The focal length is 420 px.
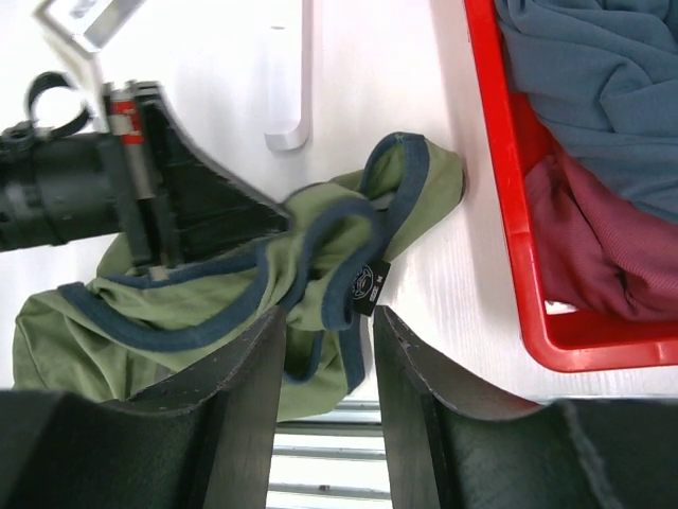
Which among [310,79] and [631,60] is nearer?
[631,60]

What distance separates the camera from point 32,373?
0.30m

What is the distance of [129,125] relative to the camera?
19.8 cm

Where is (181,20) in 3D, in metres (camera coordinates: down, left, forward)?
(-0.215, 0.143, 0.373)

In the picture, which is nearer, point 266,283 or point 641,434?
point 641,434

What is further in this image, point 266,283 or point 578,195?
point 266,283

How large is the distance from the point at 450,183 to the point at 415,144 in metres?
0.04

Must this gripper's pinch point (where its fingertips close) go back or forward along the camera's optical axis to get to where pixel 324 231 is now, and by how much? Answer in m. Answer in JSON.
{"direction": "forward", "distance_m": 0.127}

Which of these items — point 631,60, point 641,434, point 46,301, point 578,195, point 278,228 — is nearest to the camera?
point 641,434

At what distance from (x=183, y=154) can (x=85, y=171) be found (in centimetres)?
4.9

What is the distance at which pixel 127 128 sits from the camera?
0.20m

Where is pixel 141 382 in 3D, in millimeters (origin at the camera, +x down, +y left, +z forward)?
(95, 151, 314)

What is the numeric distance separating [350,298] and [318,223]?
0.05 metres

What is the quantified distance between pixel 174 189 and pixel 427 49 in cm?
21.2

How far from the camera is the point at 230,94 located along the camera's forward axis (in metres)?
0.36

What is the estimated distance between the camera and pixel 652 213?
0.22 meters

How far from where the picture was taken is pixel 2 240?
0.688ft

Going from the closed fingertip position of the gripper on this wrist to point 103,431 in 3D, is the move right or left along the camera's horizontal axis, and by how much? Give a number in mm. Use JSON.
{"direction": "left", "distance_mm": 18}

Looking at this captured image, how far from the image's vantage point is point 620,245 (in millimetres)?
224

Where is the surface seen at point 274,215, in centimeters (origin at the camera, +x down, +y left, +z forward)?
(-2.8, 4.2, 27.5)

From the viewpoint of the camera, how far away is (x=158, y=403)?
0.220ft

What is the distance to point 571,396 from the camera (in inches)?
11.01

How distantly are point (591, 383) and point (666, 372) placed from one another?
0.04 meters

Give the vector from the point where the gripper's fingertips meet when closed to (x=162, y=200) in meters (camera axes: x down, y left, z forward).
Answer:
(-0.051, 0.092, 0.076)

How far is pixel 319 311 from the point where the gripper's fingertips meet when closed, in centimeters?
11.4

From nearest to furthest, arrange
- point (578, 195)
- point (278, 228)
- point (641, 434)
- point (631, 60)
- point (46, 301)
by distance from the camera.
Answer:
point (641, 434) < point (631, 60) < point (578, 195) < point (278, 228) < point (46, 301)

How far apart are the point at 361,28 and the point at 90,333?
1.025 feet
